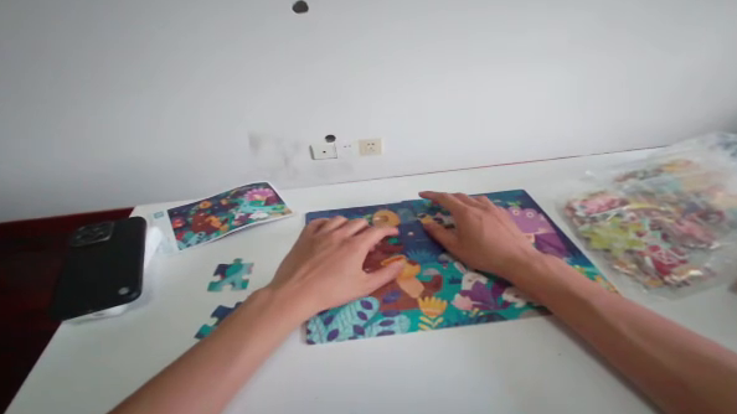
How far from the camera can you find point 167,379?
0.29 metres

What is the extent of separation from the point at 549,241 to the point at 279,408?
1.170 feet

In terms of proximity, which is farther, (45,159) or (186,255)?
(45,159)

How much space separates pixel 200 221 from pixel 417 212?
0.30 m

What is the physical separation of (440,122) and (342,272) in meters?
1.14

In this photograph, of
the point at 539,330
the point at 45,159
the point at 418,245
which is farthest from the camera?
the point at 45,159

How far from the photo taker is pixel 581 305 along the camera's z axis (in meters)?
0.33

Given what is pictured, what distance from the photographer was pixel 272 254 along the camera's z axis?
473 mm

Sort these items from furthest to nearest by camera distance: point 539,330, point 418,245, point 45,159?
point 45,159 > point 418,245 > point 539,330

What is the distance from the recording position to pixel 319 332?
0.38m

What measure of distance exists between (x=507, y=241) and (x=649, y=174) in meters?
0.27

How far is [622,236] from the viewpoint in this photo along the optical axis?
0.43 meters

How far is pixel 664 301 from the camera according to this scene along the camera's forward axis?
14.91 inches

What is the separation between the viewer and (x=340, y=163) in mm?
1464

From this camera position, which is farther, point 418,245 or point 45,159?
point 45,159

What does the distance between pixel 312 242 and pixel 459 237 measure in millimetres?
158

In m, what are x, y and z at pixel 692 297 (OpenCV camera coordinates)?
(0.310, 0.113, 0.376)

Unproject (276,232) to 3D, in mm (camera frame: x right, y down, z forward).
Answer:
(-120, 42, 505)

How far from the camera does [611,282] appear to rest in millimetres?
402

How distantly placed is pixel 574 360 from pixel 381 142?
3.881 ft

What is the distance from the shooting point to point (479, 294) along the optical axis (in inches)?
15.75

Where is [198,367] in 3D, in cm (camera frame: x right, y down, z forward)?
(-12.7, 15.6, 29.7)

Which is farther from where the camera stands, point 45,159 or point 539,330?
point 45,159
